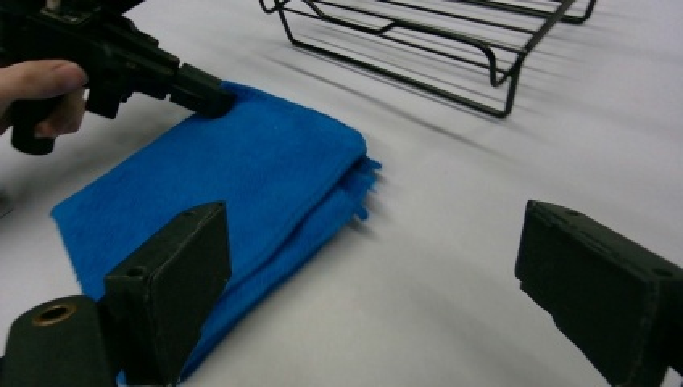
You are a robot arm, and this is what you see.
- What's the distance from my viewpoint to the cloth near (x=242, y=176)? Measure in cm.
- About 21.0 cm
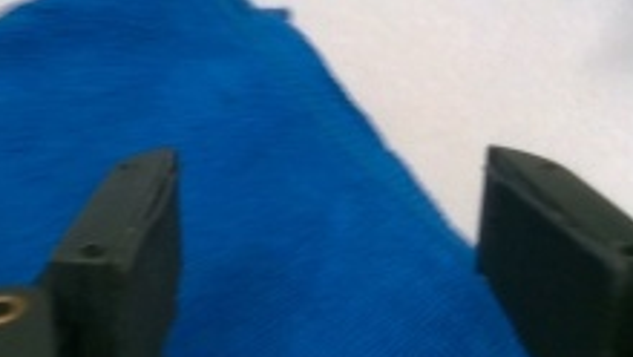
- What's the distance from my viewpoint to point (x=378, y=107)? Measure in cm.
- About 20.6 cm
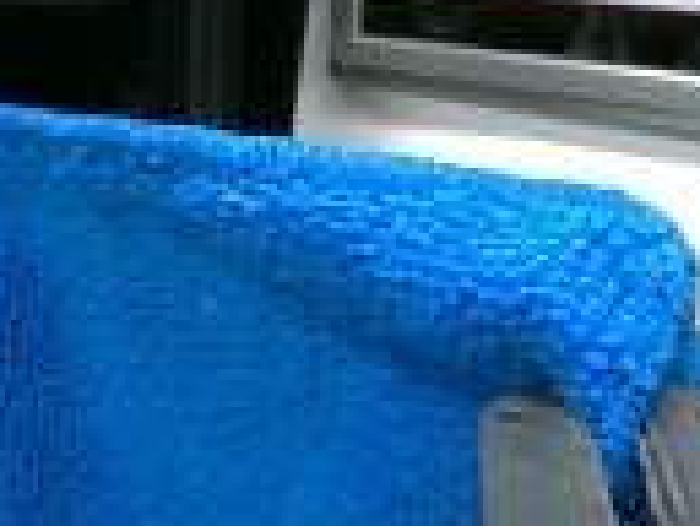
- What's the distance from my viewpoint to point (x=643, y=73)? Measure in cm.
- About 137.0 cm
